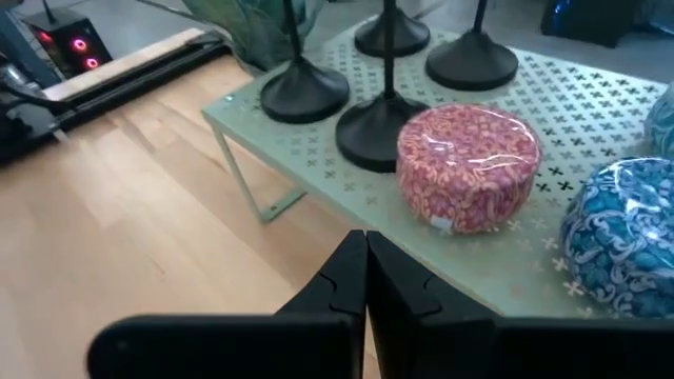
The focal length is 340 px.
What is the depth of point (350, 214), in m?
0.183
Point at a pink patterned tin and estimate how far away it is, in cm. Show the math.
Location: (469, 163)
Endpoints: (397, 144), (530, 189)
Size in the image = sqrt((530 - 397)**2 + (189 - 144)**2) = 140 px
Actual size ~ 5.9 cm
Distance = focal length * actual size / size in the image = 340 * 5.9 / 140 = 14.3 cm
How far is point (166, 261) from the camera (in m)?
0.333
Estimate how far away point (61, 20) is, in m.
2.032
